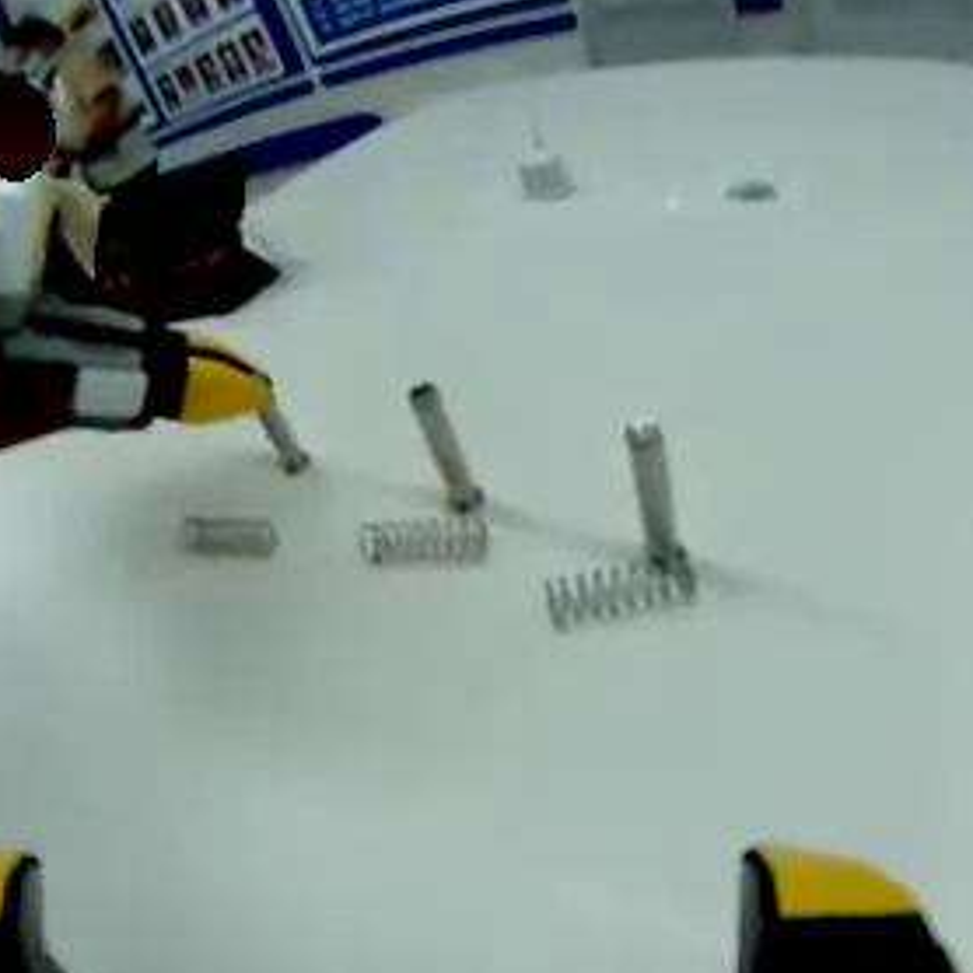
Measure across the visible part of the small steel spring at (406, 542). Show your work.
Physical size ~ 5.4 cm
Edge pixels: (358, 544), (488, 539)
Size in the image = sqrt((488 - 358)**2 + (544 - 539)**2) = 130 px
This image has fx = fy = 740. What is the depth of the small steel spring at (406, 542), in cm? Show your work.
Depth = focal length * physical size / size in the image = 740 * 5.4 / 130 = 30.7 cm
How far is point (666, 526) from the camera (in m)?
0.23
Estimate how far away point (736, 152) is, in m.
0.52
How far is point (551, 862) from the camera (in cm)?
18.3
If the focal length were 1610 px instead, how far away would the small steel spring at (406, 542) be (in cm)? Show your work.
Depth = focal length * physical size / size in the image = 1610 * 5.4 / 130 = 66.9 cm
